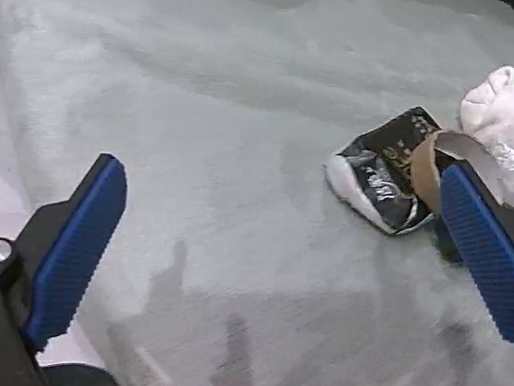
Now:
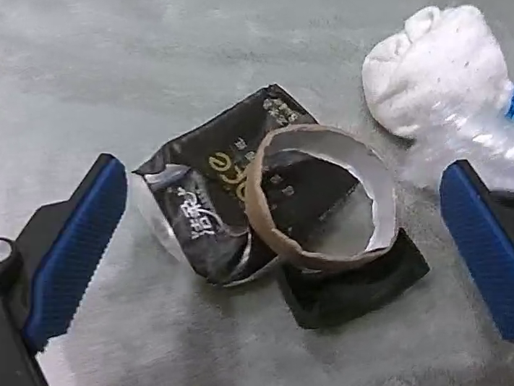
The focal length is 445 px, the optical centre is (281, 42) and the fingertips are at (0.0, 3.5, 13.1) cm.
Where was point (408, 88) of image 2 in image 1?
[495, 122]
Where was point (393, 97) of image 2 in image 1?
[485, 128]
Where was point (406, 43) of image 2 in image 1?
[491, 91]
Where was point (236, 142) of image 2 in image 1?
[397, 141]
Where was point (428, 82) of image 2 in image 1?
[508, 119]
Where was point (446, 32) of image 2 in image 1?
out of view
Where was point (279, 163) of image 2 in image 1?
[431, 155]
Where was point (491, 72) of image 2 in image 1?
out of view
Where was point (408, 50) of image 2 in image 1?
[494, 96]
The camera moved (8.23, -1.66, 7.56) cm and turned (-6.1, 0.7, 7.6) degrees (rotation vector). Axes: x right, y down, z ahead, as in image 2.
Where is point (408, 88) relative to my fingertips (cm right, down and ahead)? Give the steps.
In image 1: (495, 122)
Lens distortion: too large to triangulate
Depth ≈ 17.0 cm
Right of the camera ≈ 5.0 cm
Down from the camera ≈ 1.8 cm
From the fingertips = (right, down, depth) − fingertips = (5.0, 1.8, 17.0) − (0.0, 3.5, 13.1) = (5.0, -1.7, 3.9) cm
Is that point where the fingertips would close? no
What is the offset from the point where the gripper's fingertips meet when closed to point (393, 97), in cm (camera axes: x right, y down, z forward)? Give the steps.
In image 1: (485, 128)
Lens distortion: too large to triangulate
Depth ≈ 17.3 cm
Right of the camera ≈ 4.5 cm
Down from the camera ≈ 2.2 cm
From the fingertips = (right, down, depth) − fingertips = (4.5, 2.2, 17.3) − (0.0, 3.5, 13.1) = (4.5, -1.3, 4.2) cm
Is that point where the fingertips would close? no
